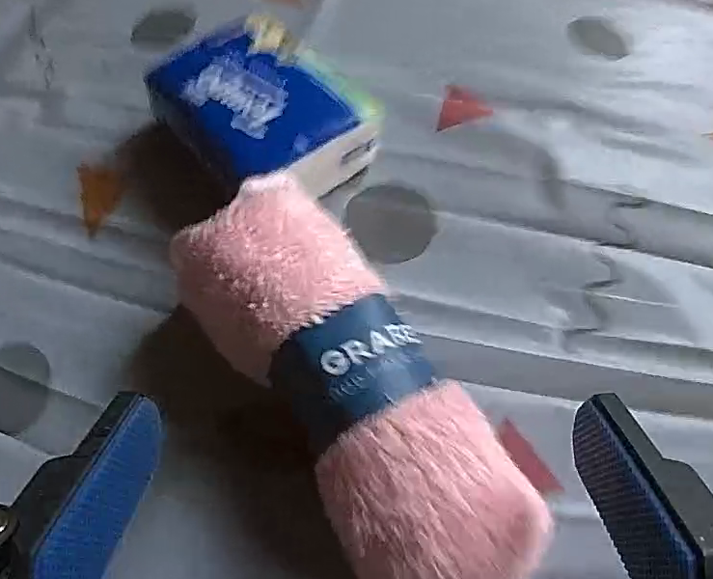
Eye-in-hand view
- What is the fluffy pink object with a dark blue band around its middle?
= It is a rolled-up piece of soft, fluffy fabric, held by a dark blue label band.
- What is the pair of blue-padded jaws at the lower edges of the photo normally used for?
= Gripping and holding objects
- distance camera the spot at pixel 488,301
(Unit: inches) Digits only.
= 7.2
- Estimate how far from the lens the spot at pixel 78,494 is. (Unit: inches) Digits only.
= 3.3
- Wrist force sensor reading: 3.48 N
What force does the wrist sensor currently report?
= 3.48 N
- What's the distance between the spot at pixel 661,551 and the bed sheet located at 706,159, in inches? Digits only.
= 7.4
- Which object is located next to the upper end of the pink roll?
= A blue and white package is next to the upper end of the pink roll.
